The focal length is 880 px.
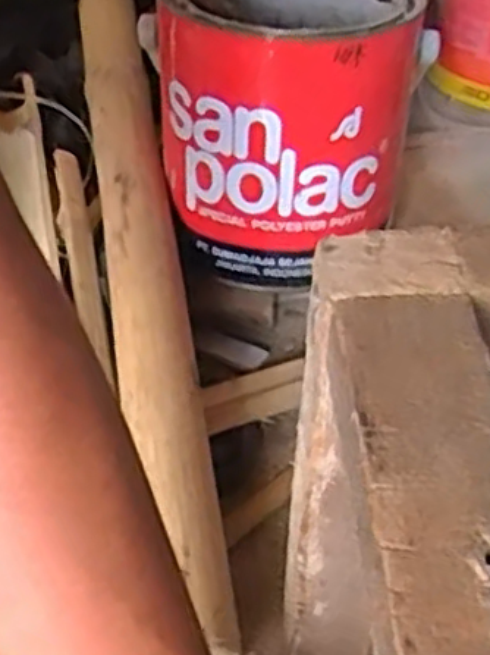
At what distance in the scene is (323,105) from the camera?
1.611ft

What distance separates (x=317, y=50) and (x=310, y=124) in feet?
0.14

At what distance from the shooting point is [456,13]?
0.72 m

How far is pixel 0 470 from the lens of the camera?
215 millimetres

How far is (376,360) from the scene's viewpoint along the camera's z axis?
0.19m

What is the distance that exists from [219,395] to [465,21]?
397 mm

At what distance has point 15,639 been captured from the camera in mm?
231

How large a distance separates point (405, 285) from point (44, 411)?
0.10 meters

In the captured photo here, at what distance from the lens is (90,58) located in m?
0.64

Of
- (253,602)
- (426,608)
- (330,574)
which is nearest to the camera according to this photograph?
(426,608)

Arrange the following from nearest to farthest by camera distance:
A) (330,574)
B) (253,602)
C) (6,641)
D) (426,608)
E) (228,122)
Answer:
(426,608) < (6,641) < (330,574) < (253,602) < (228,122)

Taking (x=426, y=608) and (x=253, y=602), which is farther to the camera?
(x=253, y=602)

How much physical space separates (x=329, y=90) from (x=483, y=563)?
1.224 ft

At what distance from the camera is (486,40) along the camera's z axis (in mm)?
726

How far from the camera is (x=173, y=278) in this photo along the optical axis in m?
0.51

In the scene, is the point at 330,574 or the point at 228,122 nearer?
the point at 330,574

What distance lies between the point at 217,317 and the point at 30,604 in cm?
33.2

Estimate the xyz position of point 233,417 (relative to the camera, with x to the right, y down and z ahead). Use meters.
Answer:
(-0.006, 0.052, 0.501)

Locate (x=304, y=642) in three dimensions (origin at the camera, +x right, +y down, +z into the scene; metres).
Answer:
(0.024, 0.125, 0.343)

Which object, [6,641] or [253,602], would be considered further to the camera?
[253,602]

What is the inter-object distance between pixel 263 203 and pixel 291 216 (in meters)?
0.02

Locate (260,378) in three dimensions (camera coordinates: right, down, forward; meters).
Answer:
(0.009, 0.030, 0.520)

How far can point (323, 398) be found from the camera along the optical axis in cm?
22.9
